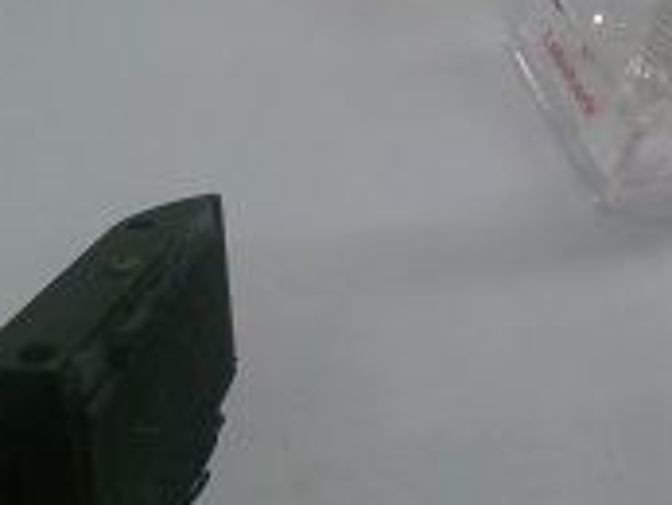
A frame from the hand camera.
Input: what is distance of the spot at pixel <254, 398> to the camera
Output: roughly 19.5 cm
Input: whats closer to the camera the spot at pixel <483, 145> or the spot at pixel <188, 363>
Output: the spot at pixel <188, 363>
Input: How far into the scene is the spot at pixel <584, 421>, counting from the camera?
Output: roughly 19.5 cm
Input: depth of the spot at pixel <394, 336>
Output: roughly 20.8 cm
